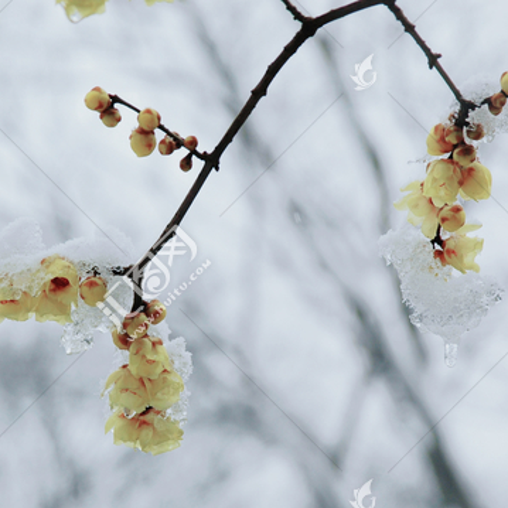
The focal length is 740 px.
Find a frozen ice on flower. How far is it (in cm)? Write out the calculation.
Position in the image: (437, 287)
Opposite edges: (385, 234), (474, 326)
Apparent size = sqrt((474 - 385)**2 + (326 - 234)**2) = 128 px
Actual size ~ 4.6 cm
Depth = focal length * actual size / apparent size = 740 * 4.6 / 128 = 26.6 cm
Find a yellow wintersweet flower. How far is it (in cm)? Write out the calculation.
Position in the image: (143, 391)
Opposite edges: (104, 389), (181, 391)
Apparent size = sqrt((181 - 104)**2 + (391 - 389)**2) = 77 px
Actual size ~ 2.4 cm
Depth = focal length * actual size / apparent size = 740 * 2.4 / 77 = 23.1 cm
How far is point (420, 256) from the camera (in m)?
0.27
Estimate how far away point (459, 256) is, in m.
0.25
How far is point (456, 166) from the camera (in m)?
0.23
